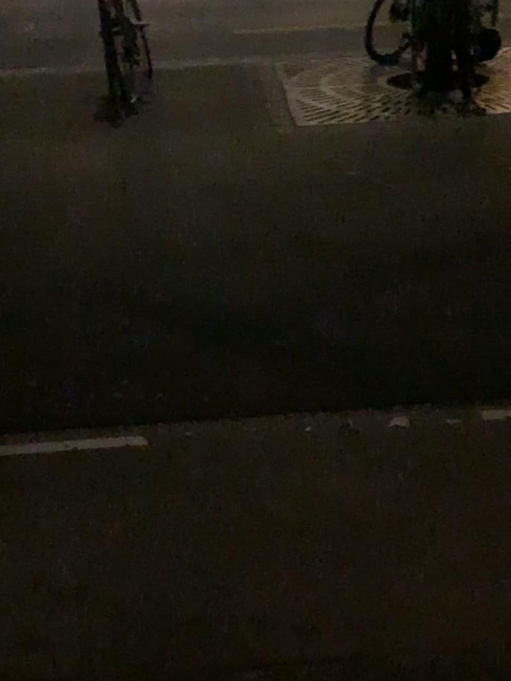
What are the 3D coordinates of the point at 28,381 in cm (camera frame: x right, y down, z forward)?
(-75, 14, 351)

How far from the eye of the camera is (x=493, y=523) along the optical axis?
2.38 metres

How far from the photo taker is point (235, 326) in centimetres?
384

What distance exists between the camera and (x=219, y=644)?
205 centimetres

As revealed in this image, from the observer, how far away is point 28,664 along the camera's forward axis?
2030 millimetres

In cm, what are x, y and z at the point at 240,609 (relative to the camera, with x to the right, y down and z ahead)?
(-3, 55, 214)

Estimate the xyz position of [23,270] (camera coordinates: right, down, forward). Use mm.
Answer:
(-956, -285, 4423)

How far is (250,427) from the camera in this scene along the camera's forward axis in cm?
282

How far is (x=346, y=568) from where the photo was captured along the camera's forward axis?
7.39 feet

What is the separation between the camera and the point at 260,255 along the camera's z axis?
4.45 metres

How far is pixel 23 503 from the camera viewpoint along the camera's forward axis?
2.56 meters

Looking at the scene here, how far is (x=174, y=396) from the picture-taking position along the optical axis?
3349 millimetres
